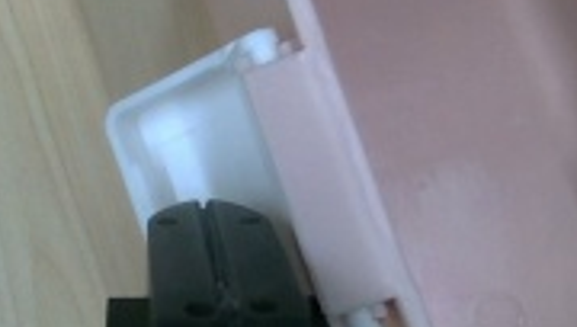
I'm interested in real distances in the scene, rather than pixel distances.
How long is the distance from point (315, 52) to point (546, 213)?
5.93 inches

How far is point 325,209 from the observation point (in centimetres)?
8.6

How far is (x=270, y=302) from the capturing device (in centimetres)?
8.4

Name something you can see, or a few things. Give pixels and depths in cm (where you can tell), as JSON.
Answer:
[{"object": "box", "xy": [488, 75], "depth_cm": 21.8}, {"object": "white latch", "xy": [193, 136]}]

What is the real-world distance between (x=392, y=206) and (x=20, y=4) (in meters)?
0.128

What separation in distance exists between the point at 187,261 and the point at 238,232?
1.1cm

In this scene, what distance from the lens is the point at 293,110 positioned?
86mm

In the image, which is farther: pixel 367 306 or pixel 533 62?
pixel 533 62

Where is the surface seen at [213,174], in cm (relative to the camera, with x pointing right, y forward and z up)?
(-1.3, 11.6, -0.2)

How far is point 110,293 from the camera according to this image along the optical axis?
8.04 inches

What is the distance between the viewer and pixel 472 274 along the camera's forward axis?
0.213 metres

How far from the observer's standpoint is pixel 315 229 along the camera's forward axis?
3.40 inches

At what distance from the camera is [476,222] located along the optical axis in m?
0.215

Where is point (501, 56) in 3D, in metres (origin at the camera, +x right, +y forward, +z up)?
(0.059, 0.219, 0.030)

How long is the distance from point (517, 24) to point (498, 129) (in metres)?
0.031

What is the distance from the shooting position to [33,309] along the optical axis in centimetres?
20.2
